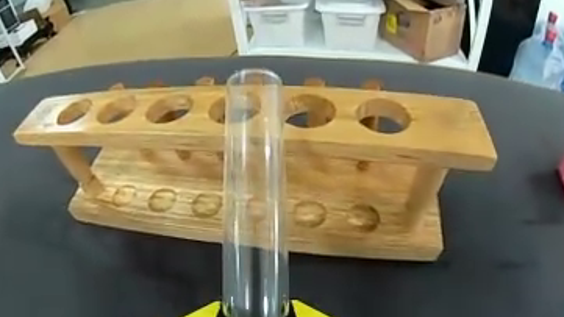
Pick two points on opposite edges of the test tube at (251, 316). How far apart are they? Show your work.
Physical span: about 1.8 cm
Edge pixels: (225, 316), (285, 316)
Span in pixels = 285 - 225 = 60 px
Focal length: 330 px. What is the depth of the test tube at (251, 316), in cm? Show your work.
Depth = focal length * physical span / span in pixels = 330 * 1.8 / 60 = 9.9 cm
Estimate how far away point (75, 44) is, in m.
2.445
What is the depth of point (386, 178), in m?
0.187
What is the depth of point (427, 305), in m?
0.151
